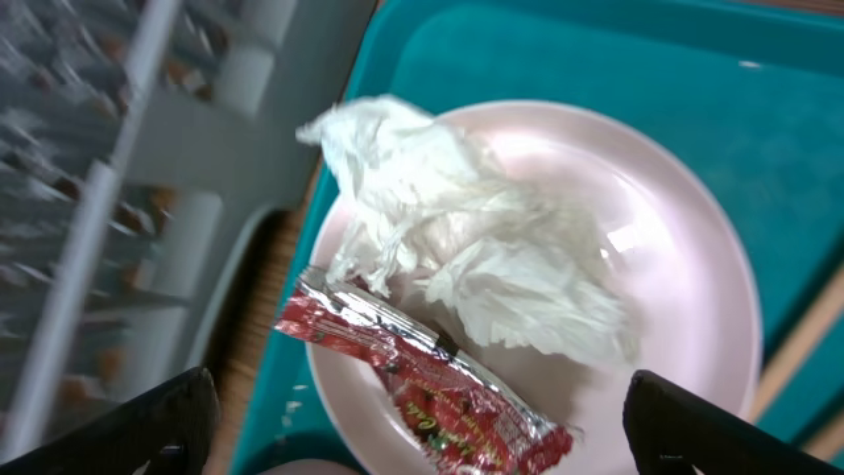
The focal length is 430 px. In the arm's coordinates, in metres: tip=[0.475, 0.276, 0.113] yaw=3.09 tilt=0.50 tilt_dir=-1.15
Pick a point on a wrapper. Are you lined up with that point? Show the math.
Wrapper: pixel (482, 434)
Where the gripper would land: (469, 319)
Offset right in the image: about 0.006 m
Offset up in the image: about -0.051 m
Image right, in the arm's axes = (cos(yaw), sin(yaw)) = (cos(3.09), sin(3.09)) = (-0.999, 0.052)
Image up, in the arm's axes = (-sin(yaw), cos(yaw)) = (-0.052, -0.999)
Move = offset right * image right + offset up * image up = 0.006 * (-0.999, 0.052) + (-0.051) * (-0.052, -0.999) = (-0.003, 0.051) m
Target = tip + move = (0.475, 0.276) + (-0.003, 0.051) = (0.472, 0.327) m
Distance to move = sqrt((-0.003)^2 + 0.051^2) = 0.051 m
Lined up (within 0.02 m)? 0.051 >= 0.02, so no
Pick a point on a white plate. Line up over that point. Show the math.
White plate: pixel (561, 145)
Where the gripper would land: (469, 319)
Offset right in the image: about 0.037 m
Offset up in the image: about 0.075 m
Image right, in the arm's axes = (cos(yaw), sin(yaw)) = (cos(3.09), sin(3.09)) = (-0.999, 0.052)
Image up, in the arm's axes = (-sin(yaw), cos(yaw)) = (-0.052, -0.999)
Move = offset right * image right + offset up * image up = 0.037 * (-0.999, 0.052) + 0.075 * (-0.052, -0.999) = (-0.041, -0.073) m
Target = tip + move = (0.475, 0.276) + (-0.041, -0.073) = (0.434, 0.203) m
Distance to move = sqrt((-0.041)^2 + (-0.073)^2) = 0.084 m
Lined up before the move (within 0.02 m)? 0.084 >= 0.02, so no
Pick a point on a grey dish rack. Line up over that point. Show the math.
Grey dish rack: pixel (209, 149)
Where the gripper would land: (469, 319)
Offset right in the image: about -0.100 m
Offset up in the image: about 0.069 m
Image right, in the arm's axes = (cos(yaw), sin(yaw)) = (cos(3.09), sin(3.09)) = (-0.999, 0.052)
Image up, in the arm's axes = (-sin(yaw), cos(yaw)) = (-0.052, -0.999)
Move = offset right * image right + offset up * image up = -0.100 * (-0.999, 0.052) + 0.069 * (-0.052, -0.999) = (0.096, -0.074) m
Target = tip + move = (0.475, 0.276) + (0.096, -0.074) = (0.571, 0.202) m
Distance to move = sqrt(0.096^2 + (-0.074)^2) = 0.121 m
Lined up before the move (within 0.02 m)? 0.121 >= 0.02, so no
